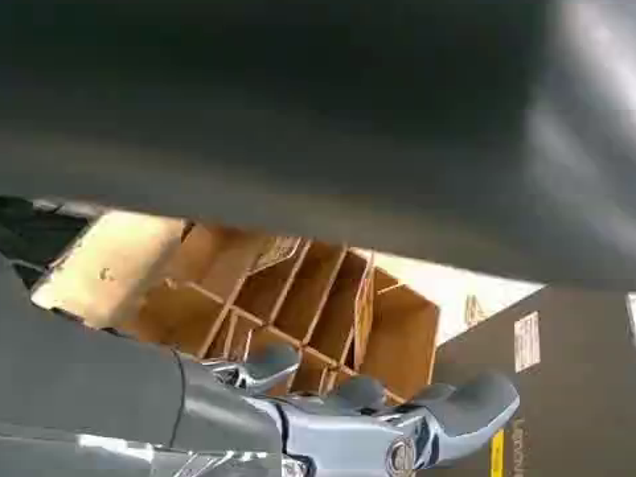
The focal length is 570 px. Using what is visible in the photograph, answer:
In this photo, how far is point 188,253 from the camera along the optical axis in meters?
0.407

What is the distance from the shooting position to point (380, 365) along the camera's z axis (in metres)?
0.415

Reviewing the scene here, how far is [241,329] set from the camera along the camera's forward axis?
35.1 centimetres

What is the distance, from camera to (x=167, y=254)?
391 millimetres

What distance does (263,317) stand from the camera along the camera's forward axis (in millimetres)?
363

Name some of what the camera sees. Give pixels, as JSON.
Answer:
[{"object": "box", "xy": [302, 304]}]

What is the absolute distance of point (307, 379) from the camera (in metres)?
0.357

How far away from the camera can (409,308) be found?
0.446m

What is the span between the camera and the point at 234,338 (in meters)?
0.351
